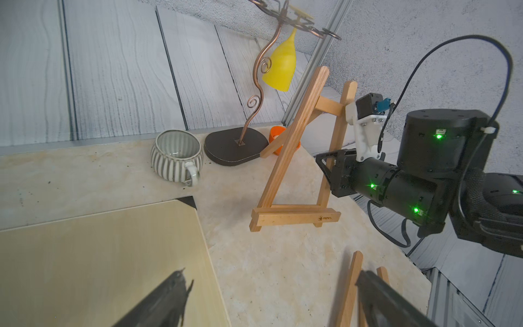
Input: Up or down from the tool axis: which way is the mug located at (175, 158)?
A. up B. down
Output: B.
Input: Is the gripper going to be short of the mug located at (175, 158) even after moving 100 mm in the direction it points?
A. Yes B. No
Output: A.
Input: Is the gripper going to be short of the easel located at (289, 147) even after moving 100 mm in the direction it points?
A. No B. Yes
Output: B.
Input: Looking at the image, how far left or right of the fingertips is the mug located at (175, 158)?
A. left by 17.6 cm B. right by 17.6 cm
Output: A.
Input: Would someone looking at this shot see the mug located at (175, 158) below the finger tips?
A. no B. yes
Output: A.
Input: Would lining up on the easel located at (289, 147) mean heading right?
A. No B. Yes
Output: B.
